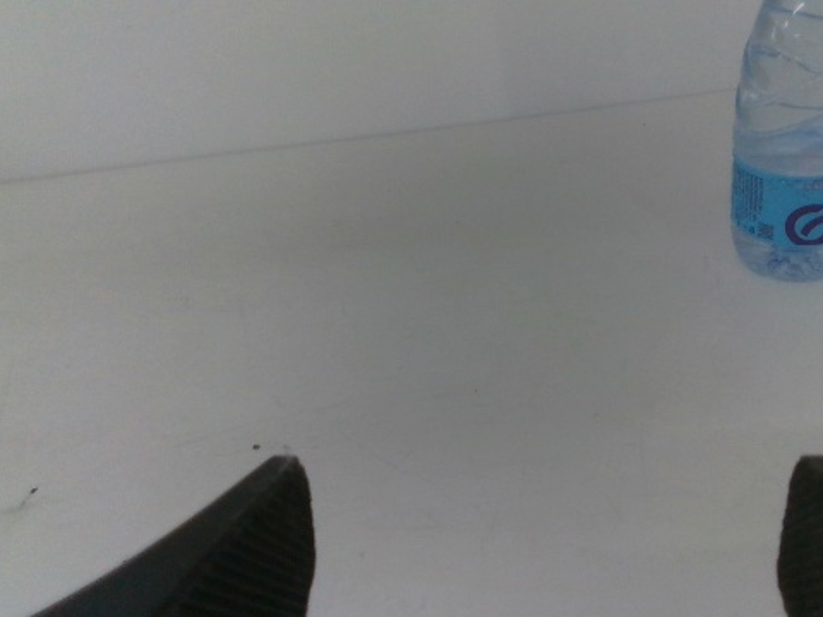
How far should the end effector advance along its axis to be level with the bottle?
around 0.246 m
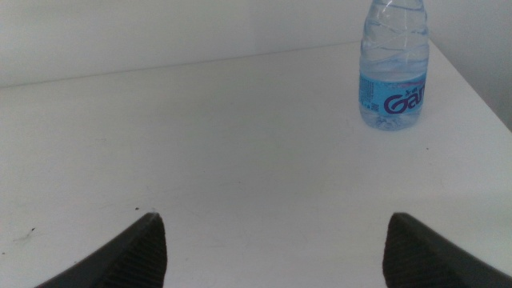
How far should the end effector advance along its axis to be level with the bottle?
around 0.247 m
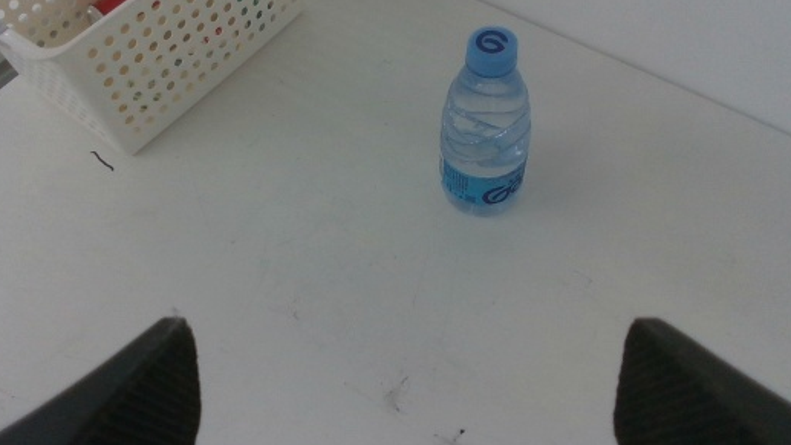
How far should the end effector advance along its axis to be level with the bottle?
around 0.356 m
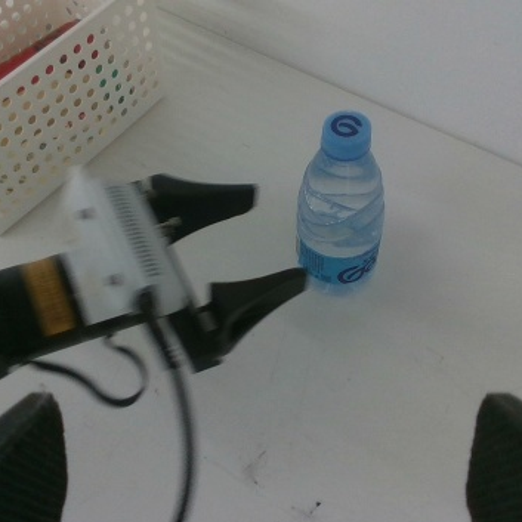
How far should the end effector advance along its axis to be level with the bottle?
around 0.358 m
